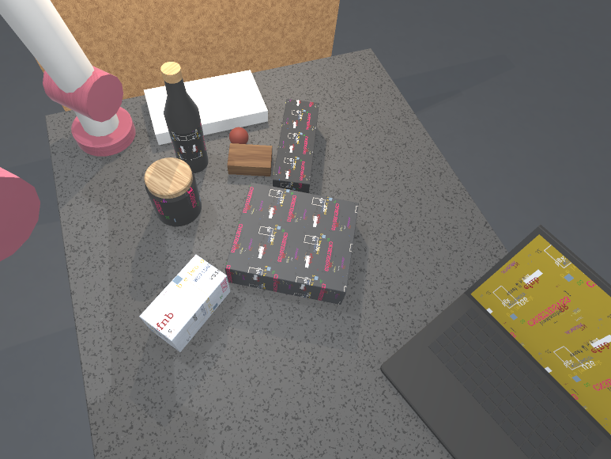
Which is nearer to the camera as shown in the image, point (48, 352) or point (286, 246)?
point (286, 246)

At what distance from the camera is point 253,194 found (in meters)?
0.763

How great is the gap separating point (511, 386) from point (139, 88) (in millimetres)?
1132

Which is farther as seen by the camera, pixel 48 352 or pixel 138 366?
pixel 48 352

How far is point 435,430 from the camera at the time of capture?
0.639m

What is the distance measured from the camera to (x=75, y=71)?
69.6cm

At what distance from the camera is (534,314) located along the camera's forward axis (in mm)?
666

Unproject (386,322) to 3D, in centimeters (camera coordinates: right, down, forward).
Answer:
(13.9, 15.9, 72.8)

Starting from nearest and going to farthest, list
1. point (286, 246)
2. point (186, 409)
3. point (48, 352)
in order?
point (186, 409) → point (286, 246) → point (48, 352)

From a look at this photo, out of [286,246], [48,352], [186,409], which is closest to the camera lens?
[186,409]

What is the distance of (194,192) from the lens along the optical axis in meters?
0.737

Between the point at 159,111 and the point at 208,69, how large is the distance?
1.306 ft

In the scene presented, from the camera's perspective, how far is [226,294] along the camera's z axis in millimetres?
724

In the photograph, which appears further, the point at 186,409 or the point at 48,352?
the point at 48,352

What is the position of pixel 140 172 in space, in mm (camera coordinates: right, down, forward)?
(-326, -111, 840)

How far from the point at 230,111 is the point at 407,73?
1451 mm

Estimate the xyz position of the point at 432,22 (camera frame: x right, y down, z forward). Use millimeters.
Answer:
(686, -1114, 2299)

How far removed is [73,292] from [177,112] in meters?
0.347

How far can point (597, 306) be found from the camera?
59.0cm

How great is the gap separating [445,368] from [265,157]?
50.1 centimetres

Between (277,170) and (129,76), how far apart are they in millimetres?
624

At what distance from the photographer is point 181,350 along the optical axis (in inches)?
26.70

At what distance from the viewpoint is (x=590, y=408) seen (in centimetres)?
65.6
